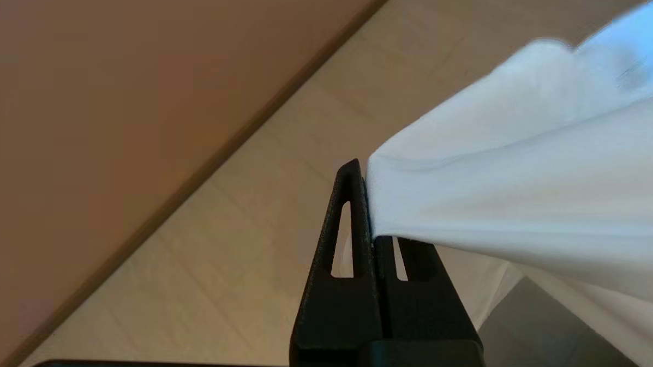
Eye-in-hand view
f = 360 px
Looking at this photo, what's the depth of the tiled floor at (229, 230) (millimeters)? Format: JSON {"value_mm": 905}
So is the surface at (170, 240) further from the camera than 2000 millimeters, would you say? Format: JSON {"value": false}
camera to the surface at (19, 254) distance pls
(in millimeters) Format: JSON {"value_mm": 688}
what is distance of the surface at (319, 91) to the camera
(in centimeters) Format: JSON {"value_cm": 98.0}
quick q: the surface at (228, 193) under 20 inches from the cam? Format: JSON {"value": false}
